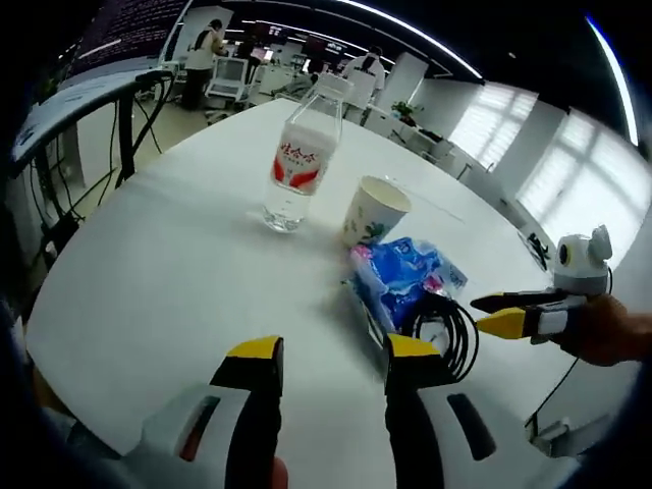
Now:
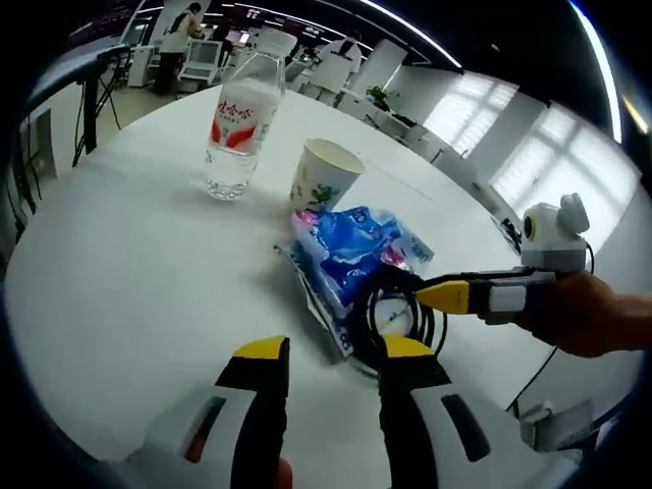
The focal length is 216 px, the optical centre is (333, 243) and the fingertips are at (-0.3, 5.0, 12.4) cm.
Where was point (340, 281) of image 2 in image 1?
[392, 308]
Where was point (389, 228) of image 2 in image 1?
[431, 259]
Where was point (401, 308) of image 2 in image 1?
[440, 330]
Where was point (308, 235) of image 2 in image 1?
[366, 270]
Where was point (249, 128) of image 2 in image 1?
[312, 171]
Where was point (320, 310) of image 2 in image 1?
[378, 334]
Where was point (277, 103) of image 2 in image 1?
[336, 146]
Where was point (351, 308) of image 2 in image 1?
[400, 331]
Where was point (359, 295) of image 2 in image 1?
[406, 320]
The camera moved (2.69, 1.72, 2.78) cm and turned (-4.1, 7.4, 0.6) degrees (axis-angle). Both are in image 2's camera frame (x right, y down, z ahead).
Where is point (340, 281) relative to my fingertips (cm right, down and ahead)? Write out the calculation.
Match in image 1: (392, 308)
Lens distortion: too large to triangulate
Depth ≈ 17.6 cm
Right of the camera = (x - centre x) · depth / focal length = (340 - 333) · 17.6 / 216 = 0.6 cm
Down from the camera = (y - centre y) · depth / focal length = (281 - 243) · 17.6 / 216 = 3.1 cm
Offset = (right, down, depth) - fingertips = (0.6, 3.1, 17.6) - (-0.3, 5.0, 12.4) = (0.9, -1.9, 5.2) cm
Between the fingers? no
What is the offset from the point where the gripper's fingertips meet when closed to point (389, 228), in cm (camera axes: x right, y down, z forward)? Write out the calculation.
Match in image 1: (431, 259)
Lens distortion: too large to triangulate
Depth ≈ 24.2 cm
Right of the camera ≈ 6.5 cm
Down from the camera ≈ -1.7 cm
Offset = (right, down, depth) - fingertips = (6.5, -1.7, 24.2) - (-0.3, 5.0, 12.4) = (6.8, -6.7, 11.8) cm
Between the fingers? no
